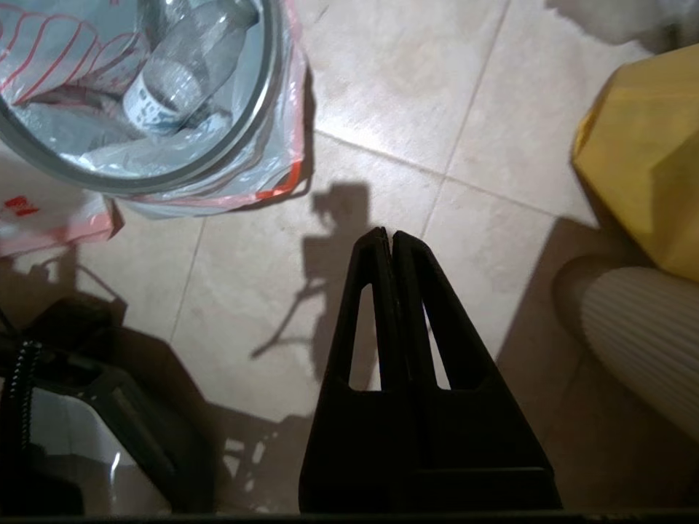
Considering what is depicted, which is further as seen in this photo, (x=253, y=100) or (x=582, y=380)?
(x=582, y=380)

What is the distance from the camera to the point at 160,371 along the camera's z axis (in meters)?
0.72

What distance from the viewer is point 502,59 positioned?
633mm

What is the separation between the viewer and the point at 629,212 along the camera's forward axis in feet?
1.90

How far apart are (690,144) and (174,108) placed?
0.54 m

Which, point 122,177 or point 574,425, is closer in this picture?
point 122,177

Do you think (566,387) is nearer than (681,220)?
No

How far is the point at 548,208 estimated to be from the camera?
0.68 meters

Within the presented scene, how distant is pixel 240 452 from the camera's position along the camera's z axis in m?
0.74

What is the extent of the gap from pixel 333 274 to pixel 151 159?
33.3 cm

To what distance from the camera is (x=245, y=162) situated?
0.40 m

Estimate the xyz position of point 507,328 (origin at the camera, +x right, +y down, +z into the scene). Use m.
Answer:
(0.239, 0.101, 0.710)

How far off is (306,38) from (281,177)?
31.5 cm

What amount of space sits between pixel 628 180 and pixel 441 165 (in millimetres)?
235

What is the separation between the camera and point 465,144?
65.6cm

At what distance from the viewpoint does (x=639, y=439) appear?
0.75 metres

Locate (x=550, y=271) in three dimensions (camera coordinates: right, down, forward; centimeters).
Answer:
(29.9, 1.3, 69.5)

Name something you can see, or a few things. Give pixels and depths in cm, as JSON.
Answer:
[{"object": "full trash bag", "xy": [105, 94], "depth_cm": 45.4}]
